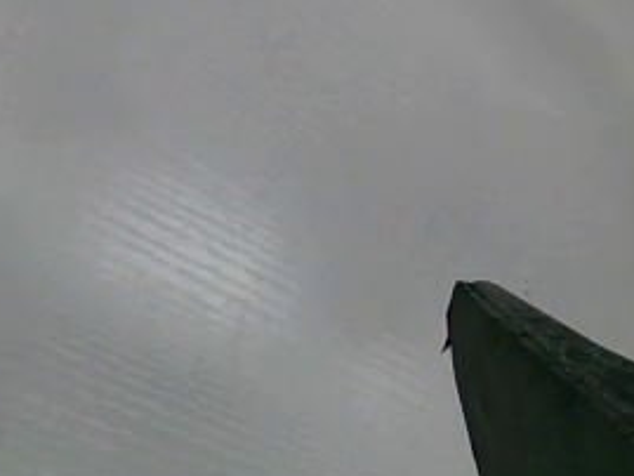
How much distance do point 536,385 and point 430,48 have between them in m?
0.23

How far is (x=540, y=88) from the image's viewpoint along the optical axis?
34.8cm

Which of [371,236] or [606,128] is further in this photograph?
[606,128]

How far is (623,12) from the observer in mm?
363

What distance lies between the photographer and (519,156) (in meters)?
0.34

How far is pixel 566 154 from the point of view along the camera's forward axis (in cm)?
35.5

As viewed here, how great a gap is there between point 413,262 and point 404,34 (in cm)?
7.9

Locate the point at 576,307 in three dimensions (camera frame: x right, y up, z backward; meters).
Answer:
(0.098, -0.026, -0.362)

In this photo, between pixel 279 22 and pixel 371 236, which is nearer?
pixel 279 22

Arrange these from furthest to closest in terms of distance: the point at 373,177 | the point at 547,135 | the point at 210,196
the point at 547,135, the point at 373,177, the point at 210,196

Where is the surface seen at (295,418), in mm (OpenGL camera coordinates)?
(-8, -60, -310)

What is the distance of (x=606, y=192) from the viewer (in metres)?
0.36

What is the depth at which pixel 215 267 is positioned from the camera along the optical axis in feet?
0.96

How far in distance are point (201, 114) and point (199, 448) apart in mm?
106

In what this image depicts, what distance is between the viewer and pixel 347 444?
0.32 meters

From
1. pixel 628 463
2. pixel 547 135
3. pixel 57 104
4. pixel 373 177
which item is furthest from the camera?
pixel 547 135

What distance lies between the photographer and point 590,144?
36.0 centimetres

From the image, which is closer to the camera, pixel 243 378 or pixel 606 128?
pixel 243 378

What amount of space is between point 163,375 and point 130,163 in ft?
0.22

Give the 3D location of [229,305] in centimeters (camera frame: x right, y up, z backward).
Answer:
(-2.8, -2.1, -29.6)

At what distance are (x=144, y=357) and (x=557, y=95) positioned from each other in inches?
7.15

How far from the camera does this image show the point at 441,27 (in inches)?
12.82

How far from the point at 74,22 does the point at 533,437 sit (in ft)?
0.66
